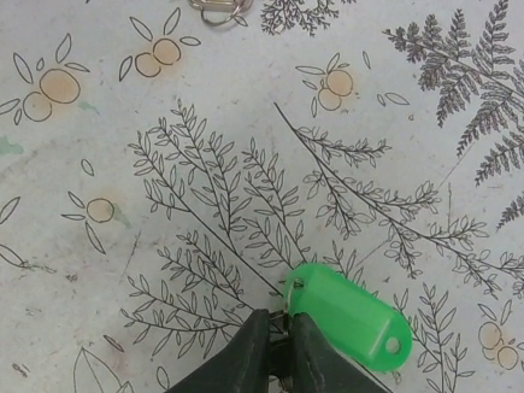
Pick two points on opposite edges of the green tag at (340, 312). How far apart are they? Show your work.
True span ≈ 4.6 cm
Opposite edges: (287, 279), (407, 355)
Apparent span = √((407 − 287)² + (355 − 279)²) = 142 px
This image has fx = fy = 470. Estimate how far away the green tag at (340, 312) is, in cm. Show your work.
Depth = focal length × true span ÷ apparent span = 470 × 4.6 ÷ 142 = 15.2 cm
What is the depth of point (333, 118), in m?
0.166
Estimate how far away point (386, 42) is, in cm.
17.2
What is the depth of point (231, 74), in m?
0.161
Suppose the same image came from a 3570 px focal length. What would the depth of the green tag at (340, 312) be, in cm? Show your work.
Depth = focal length × true span ÷ apparent span = 3570 × 4.6 ÷ 142 = 115.6 cm
